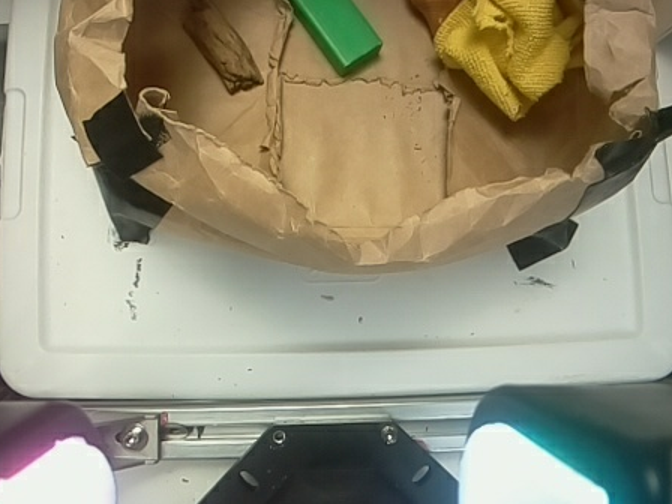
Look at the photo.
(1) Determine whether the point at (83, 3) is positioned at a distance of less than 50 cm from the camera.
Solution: yep
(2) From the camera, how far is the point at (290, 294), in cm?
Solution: The range from the camera to the point at (290, 294) is 28.9 cm.
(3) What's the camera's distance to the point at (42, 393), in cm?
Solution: The point at (42, 393) is at a depth of 26.6 cm.
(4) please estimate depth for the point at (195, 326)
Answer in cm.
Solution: The distance between the lens and the point at (195, 326) is 28.0 cm.
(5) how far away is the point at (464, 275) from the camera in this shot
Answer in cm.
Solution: Measured from the camera, the point at (464, 275) is 30.2 cm away.
